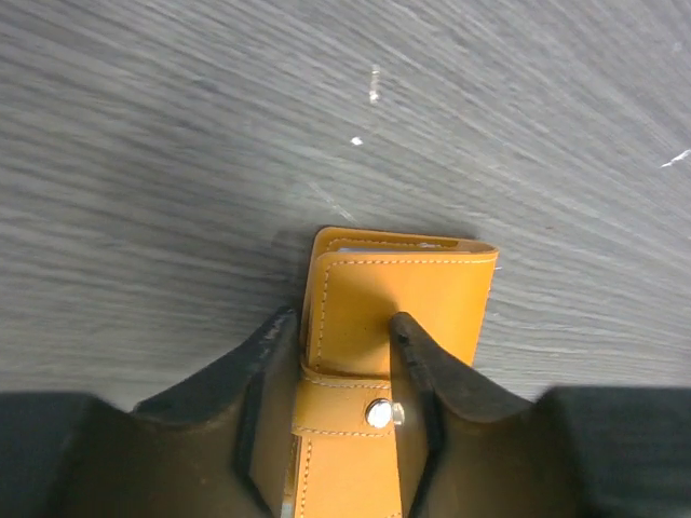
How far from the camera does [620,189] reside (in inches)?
8.65

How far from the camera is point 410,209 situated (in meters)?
0.163

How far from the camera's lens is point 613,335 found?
0.258 meters

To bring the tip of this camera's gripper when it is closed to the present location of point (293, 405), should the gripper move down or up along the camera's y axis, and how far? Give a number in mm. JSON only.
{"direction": "down", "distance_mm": 25}

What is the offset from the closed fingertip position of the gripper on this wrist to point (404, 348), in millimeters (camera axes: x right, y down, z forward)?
(15, 2, -38)

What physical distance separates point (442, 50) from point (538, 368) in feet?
0.526

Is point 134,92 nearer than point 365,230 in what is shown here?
Yes

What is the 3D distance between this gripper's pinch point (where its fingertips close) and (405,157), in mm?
57

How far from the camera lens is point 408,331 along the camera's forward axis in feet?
0.392

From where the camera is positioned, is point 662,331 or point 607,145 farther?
point 662,331

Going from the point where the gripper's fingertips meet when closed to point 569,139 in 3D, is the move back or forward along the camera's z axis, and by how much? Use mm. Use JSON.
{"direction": "forward", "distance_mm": 43}

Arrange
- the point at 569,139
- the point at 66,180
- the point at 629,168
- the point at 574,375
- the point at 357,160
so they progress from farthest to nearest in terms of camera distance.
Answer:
the point at 574,375
the point at 629,168
the point at 569,139
the point at 357,160
the point at 66,180

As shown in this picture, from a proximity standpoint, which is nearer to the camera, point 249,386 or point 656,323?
point 249,386

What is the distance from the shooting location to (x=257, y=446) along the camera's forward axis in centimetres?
8.8

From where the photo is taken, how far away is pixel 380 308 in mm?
139

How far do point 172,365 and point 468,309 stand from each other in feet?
0.301

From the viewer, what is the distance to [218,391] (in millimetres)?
81

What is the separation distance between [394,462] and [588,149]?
15.2 cm

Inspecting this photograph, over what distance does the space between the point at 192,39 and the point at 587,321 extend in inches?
8.79

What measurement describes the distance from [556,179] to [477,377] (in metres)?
0.137

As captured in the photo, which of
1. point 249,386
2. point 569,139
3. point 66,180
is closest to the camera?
point 249,386

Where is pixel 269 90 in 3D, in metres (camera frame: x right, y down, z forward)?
(-0.021, -0.046, 0.128)

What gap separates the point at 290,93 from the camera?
0.431 ft

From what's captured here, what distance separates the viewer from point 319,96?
135 millimetres

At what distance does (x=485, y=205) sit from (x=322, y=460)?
109 millimetres

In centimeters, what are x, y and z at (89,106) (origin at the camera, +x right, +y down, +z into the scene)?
(-6.0, -3.6, 10.9)

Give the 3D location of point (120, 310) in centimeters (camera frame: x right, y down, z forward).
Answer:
(-6.1, 1.4, 12.6)
